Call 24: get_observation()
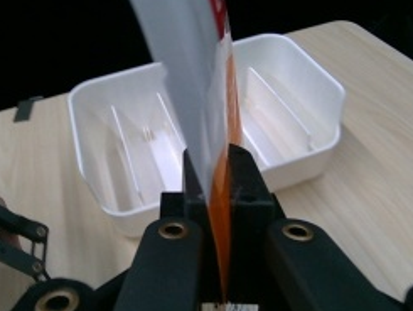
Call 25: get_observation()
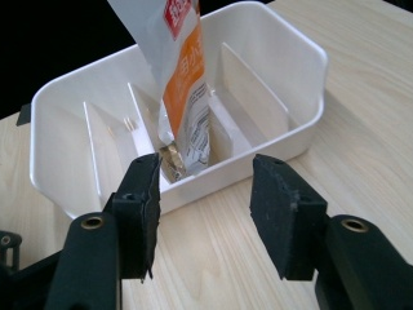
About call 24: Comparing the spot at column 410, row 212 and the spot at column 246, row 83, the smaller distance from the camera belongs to the spot at column 410, row 212.
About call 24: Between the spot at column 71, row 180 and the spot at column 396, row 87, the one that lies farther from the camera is the spot at column 396, row 87.
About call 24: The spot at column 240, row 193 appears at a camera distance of 3.3 inches.
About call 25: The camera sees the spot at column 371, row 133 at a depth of 10.5 inches.
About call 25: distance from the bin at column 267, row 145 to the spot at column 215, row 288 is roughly 4.5 inches
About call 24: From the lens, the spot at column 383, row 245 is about 12.5 inches away.
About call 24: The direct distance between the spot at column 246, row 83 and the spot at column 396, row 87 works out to 7.5 inches.
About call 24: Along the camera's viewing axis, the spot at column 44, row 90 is 45.1 inches out.
